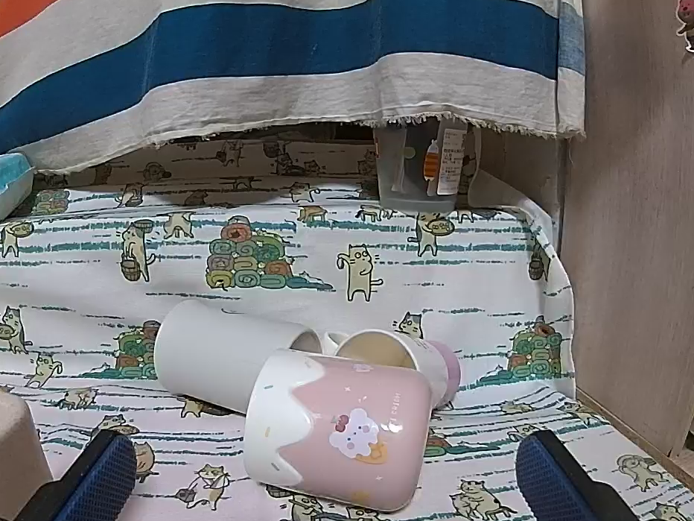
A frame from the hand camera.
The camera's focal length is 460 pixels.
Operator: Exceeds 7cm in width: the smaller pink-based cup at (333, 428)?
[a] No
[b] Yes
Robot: [b] Yes
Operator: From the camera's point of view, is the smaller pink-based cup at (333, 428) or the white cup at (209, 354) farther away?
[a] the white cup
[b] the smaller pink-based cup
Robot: [a] the white cup
